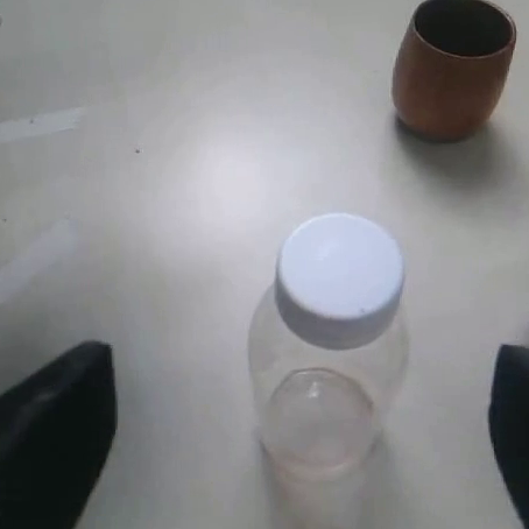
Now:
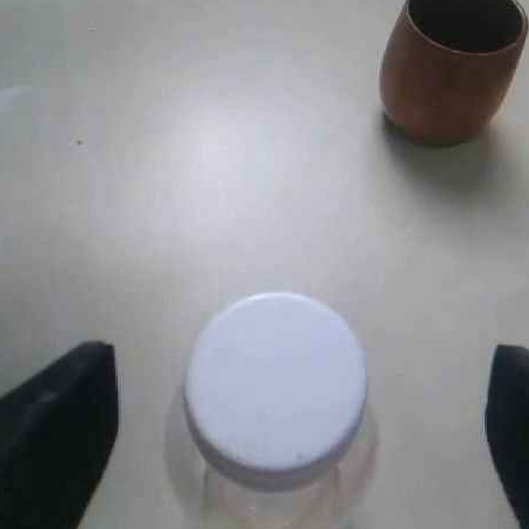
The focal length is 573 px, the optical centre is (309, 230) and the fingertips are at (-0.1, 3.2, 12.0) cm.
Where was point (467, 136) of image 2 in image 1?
[470, 132]
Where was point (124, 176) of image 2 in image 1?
[174, 178]
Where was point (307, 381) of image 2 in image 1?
[360, 271]
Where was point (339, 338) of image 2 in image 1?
[383, 244]
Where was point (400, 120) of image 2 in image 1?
[411, 121]
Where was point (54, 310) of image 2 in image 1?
[122, 292]
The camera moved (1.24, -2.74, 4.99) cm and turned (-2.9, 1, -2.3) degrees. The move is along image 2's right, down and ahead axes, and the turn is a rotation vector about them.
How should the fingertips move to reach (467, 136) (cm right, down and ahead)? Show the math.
Same point in image 1: (470, 132)
Lens distortion: small
Corrected for the turn = (470, 132) rotated by (2.9, -1, 2.3) degrees = (465, 109)
Parallax in y = 109 - 136 = -27 px
Pixels from centre = 109 - 230 = -121 px
Depth = (focal length × move down - pixels from centre × move ahead) / parallax = (573 × (-2.74) - (-121) × 4.99) / (-27) = (-1570.02 - (-603.79)) / (-27) = -966.23 / (-27) = 35.8 cm
Right of the camera = (x - centre x) × depth / focal length = (467 - 309) × 35.8 / 573 = 9.9 cm
Down from the camera = (y - centre y) × depth / focal length = (136 - 230) × 35.8 / 573 = -5.9 cm
From the fingertips = (right, down, depth) - fingertips = (9.9, -5.9, 35.8) - (-0.1, 3.2, 12.0) = (10.0, -9.1, 23.8) cm
Between the fingers? no
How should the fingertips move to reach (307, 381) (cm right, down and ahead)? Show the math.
Same point in image 1: (360, 271)
Lens distortion: small
Corrected for the turn = (360, 271) rotated by (2.9, -1, 2.3) degrees = (349, 244)
Parallax in y = 244 - 381 = -137 px
Pixels from centre = 244 - 230 = 14 px
Depth = (focal length × move down - pixels from centre × move ahead) / parallax = (573 × (-2.74) - 14 × 4.99) / (-137) = (-1570.02 - 69.86) / (-137) = -1639.88 / (-137) = 12.0 cm
Right of the camera = (x - centre x) × depth / focal length = (307 - 309) × 12.0 / 573 = 0.0 cm
Down from the camera = (y - centre y) × depth / focal length = (381 - 230) × 12.0 / 573 = 3.2 cm
From the fingertips = (right, down, depth) - fingertips = (0.0, 3.2, 12.0) - (-0.1, 3.2, 12.0) = (0.1, 0.0, 0.0) cm
Between the fingers? yes
